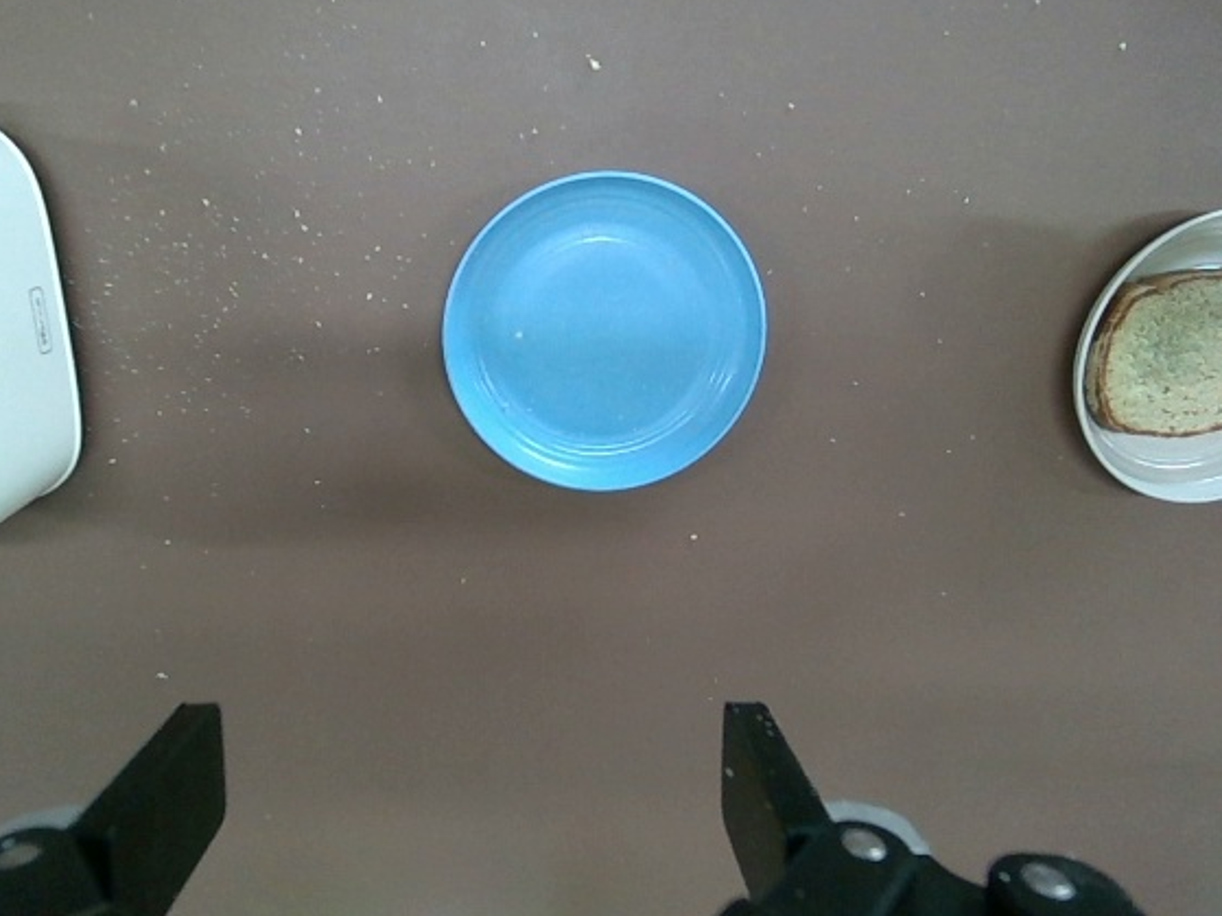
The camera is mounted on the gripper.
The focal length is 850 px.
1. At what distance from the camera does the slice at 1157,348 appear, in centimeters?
about 55.7 centimeters
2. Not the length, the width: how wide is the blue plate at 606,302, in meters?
about 0.197 meters
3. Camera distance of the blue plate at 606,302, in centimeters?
about 52.7 centimeters
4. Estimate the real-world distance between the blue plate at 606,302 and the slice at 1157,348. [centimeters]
about 37.1 centimeters
